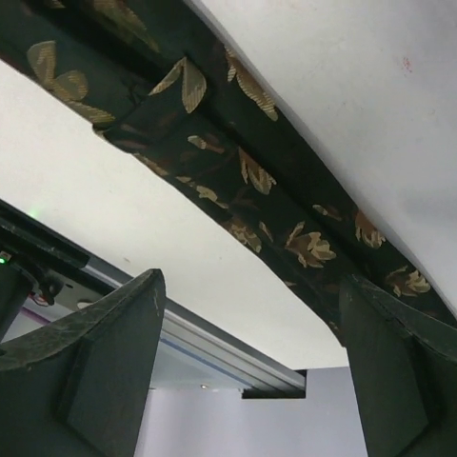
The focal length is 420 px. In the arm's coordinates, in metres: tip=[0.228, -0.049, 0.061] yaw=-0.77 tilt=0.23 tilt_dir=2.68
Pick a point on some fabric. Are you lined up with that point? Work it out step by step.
Fabric: pixel (126, 56)
Going straight down, the gripper lands at: (271, 197)
Gap right in the image ≈ -0.051 m
Gap up in the image ≈ 0.055 m
Image right, in the arm's axes = (cos(yaw), sin(yaw)) = (cos(-0.77), sin(-0.77)) = (0.718, -0.696)
Image up, in the arm's axes = (-sin(yaw), cos(yaw)) = (0.696, 0.718)
Move = gap right × image right + gap up × image up = -0.051 × (0.718, -0.696) + 0.055 × (0.696, 0.718) = (0.002, 0.075) m
Goal = tip + move = (0.228, -0.049) + (0.002, 0.075) = (0.230, 0.026) m
Length of the move = √(0.002² + 0.075²) = 0.075 m
Lined up (within 0.02 m)? 0.075 ≥ 0.02, so no
